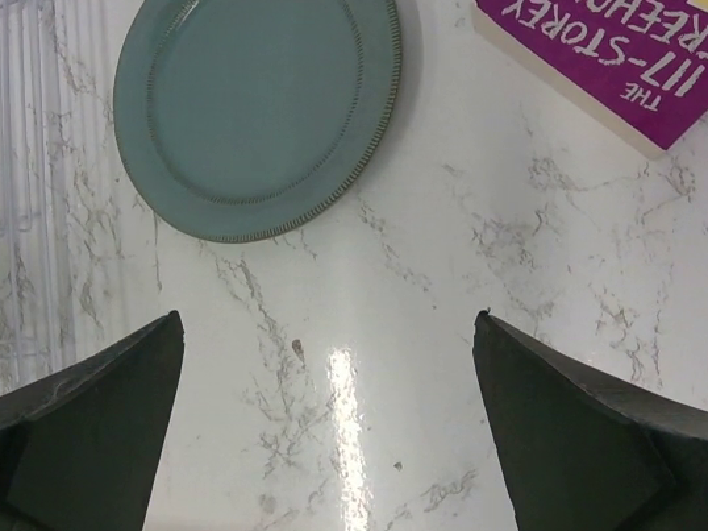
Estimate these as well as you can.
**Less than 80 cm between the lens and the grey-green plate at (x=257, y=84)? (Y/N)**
Y

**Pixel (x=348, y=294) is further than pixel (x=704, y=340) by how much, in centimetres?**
6.3 cm

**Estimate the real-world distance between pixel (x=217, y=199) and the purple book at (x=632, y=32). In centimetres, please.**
26.1 cm

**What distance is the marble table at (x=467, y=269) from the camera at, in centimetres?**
30.8 cm

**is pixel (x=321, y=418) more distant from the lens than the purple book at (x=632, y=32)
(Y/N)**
Y

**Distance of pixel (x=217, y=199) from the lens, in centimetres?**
35.0 cm

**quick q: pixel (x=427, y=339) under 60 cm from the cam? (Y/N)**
Y

